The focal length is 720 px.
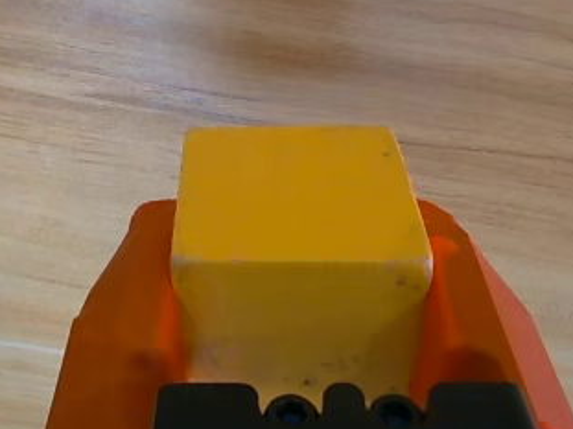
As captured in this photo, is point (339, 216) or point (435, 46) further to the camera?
point (435, 46)

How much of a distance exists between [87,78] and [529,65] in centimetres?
12.8

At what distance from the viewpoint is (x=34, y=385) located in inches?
10.17

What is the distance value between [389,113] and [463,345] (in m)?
0.118

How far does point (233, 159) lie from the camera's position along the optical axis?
0.136 m

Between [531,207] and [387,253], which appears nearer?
[387,253]

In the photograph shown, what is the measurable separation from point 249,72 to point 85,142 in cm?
5.4

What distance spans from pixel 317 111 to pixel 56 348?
4.89 inches

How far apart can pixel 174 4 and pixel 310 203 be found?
94 millimetres

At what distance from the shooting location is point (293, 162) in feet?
0.445

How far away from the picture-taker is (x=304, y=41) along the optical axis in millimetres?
203

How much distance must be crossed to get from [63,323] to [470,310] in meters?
0.170

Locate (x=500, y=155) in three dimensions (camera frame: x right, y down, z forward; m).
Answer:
(0.066, -0.018, 0.224)

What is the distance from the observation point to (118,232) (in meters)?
0.230

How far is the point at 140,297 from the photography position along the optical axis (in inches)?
4.60

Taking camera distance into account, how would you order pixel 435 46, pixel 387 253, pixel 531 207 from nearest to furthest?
pixel 387 253, pixel 435 46, pixel 531 207

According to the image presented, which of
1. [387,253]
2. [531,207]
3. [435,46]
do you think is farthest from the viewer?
[531,207]

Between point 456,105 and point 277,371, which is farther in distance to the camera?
point 456,105

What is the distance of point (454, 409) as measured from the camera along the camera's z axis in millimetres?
85

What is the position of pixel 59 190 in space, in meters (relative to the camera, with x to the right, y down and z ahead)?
(-0.070, -0.007, 0.221)

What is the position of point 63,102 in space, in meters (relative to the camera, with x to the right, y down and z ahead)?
(-0.065, -0.033, 0.208)

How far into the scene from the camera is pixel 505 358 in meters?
0.105

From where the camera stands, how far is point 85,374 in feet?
0.339
